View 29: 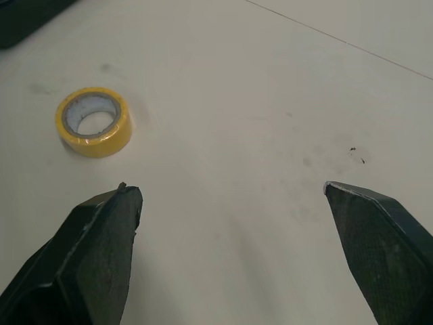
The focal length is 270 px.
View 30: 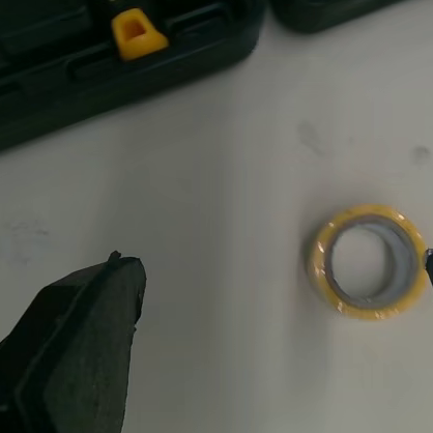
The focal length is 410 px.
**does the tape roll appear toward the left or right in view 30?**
right

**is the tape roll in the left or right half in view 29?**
left

